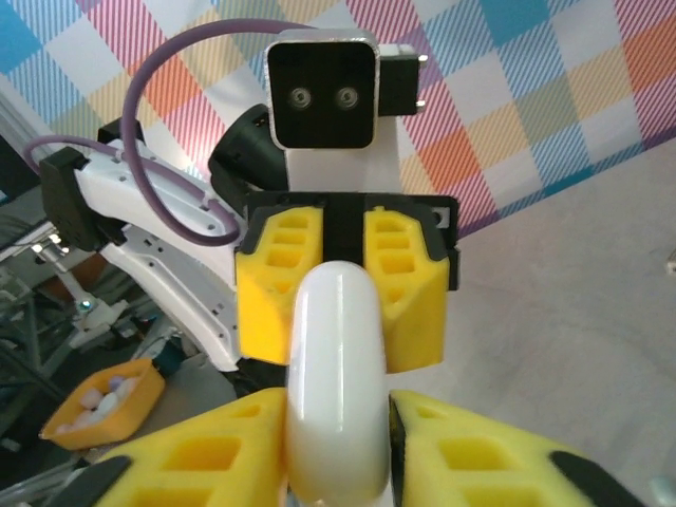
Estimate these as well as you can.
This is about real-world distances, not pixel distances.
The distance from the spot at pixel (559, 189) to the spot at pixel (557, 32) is 26.3 cm.
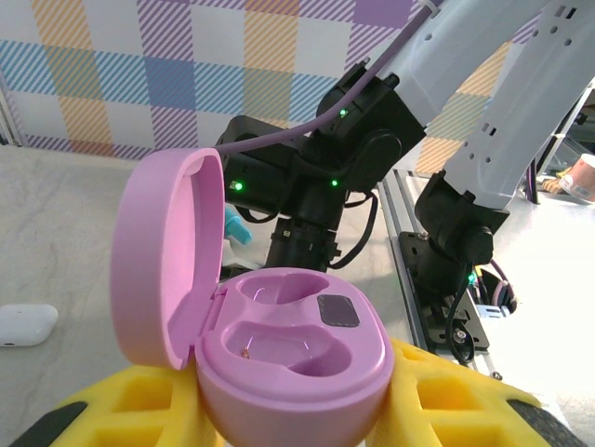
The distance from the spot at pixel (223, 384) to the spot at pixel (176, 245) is 3.7 cm.
